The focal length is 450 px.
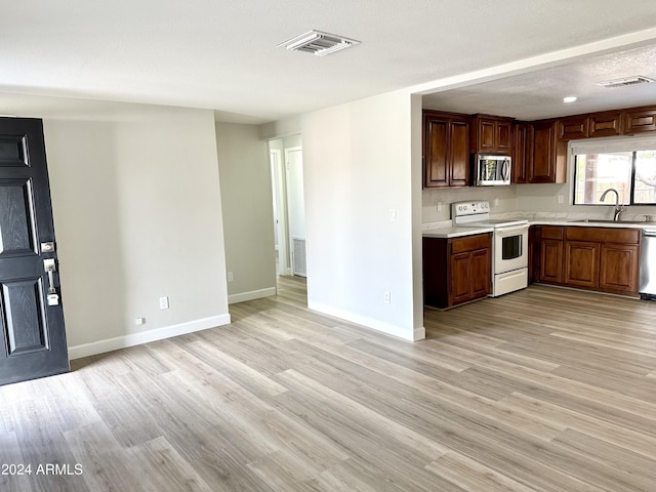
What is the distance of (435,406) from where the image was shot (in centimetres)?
310

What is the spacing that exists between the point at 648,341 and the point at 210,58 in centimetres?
448

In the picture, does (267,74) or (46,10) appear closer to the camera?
(46,10)

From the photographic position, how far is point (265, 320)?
209 inches

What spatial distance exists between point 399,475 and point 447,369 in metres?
1.49

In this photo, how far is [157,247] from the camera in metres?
4.67

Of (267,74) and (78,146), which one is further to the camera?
(78,146)

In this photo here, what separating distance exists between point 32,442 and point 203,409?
105cm

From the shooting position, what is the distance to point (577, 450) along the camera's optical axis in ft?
8.36

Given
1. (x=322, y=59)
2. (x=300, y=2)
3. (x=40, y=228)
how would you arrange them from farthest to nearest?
1. (x=40, y=228)
2. (x=322, y=59)
3. (x=300, y=2)

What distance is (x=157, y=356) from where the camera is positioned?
4277 millimetres

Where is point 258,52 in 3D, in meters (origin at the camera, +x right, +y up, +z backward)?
(-0.44, 1.22, -2.84)

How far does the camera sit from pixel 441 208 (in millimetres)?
6133

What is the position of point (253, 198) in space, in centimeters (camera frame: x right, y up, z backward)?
(-103, 66, -622)

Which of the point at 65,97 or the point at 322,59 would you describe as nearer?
the point at 322,59

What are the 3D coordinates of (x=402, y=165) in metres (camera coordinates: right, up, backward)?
(0.71, 0.77, -4.30)

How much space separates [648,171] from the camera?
236 inches

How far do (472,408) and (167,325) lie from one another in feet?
10.6

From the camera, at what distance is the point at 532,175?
266 inches

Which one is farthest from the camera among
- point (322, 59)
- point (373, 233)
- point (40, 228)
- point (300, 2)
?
point (373, 233)

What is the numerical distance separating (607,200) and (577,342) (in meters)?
3.14

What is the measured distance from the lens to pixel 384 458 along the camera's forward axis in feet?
8.28

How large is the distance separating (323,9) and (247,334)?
11.4 ft
